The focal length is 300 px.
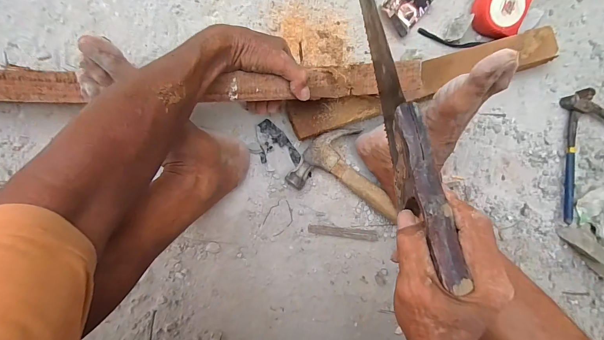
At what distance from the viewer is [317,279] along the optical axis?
45.7cm

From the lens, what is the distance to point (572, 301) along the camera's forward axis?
50.5cm

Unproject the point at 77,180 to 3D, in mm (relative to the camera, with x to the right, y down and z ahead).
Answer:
(-148, 7, 198)

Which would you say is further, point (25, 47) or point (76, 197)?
point (25, 47)

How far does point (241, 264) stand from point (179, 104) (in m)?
0.259

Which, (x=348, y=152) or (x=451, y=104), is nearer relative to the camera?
(x=451, y=104)

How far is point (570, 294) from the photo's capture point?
0.504 metres

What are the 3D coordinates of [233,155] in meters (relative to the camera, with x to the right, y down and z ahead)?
(-0.092, -0.020, 0.405)

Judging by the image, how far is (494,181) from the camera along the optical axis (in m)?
0.493

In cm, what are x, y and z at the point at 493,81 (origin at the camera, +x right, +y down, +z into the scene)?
(18.4, -8.5, 29.1)

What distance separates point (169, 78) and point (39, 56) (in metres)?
0.329

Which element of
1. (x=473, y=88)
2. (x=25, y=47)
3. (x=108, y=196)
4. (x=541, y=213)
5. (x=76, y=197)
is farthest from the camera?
(x=541, y=213)

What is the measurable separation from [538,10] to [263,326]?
26.97 inches

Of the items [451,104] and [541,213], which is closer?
[451,104]

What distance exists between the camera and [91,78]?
1.037ft

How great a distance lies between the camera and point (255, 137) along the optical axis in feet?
1.500

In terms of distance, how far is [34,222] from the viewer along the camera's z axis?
0.586 feet

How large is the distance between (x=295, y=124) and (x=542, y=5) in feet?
1.588

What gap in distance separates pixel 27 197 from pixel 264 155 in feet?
0.972

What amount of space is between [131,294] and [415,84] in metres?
0.481

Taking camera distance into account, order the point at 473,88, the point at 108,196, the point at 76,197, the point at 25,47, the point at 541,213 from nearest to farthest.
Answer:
the point at 76,197 → the point at 108,196 → the point at 473,88 → the point at 25,47 → the point at 541,213

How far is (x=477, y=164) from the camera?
492 millimetres

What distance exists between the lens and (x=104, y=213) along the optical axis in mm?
220
